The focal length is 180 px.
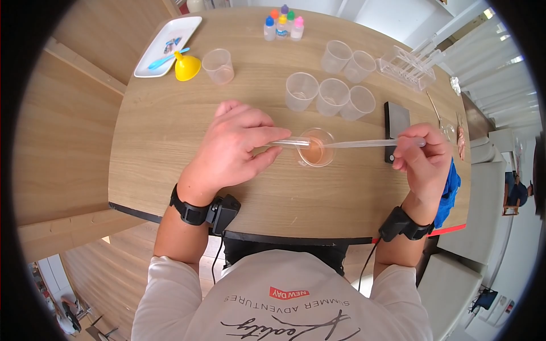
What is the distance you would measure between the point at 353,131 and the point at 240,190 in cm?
24.4

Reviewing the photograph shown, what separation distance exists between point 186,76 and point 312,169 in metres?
0.334

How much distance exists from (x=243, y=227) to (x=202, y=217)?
0.095m

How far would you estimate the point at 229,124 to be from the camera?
0.187 meters

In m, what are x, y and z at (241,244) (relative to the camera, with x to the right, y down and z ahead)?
(-0.109, 0.196, 0.457)

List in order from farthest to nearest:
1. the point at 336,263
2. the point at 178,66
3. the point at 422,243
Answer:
the point at 336,263 → the point at 178,66 → the point at 422,243

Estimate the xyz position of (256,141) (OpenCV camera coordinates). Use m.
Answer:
(-0.027, -0.038, 0.193)

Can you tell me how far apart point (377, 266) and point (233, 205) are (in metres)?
0.324

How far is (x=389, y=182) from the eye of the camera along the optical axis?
0.316 m

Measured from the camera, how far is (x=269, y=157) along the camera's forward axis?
0.742 ft

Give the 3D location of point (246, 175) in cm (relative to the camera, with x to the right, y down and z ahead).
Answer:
(-4.2, 0.1, 21.3)

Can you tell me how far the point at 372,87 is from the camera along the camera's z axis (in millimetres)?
330

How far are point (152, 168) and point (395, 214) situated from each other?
1.470 ft

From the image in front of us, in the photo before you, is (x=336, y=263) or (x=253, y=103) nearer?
(x=253, y=103)

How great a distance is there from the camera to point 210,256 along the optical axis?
3.299ft

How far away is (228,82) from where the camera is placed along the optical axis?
0.307 metres

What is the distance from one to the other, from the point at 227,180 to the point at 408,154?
0.217 m

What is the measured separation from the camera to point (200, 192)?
0.205 metres

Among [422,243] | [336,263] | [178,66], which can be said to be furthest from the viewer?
[336,263]

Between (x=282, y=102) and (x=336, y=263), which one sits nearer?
(x=282, y=102)

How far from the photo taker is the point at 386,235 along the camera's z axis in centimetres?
22.3

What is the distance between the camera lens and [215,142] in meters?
0.186
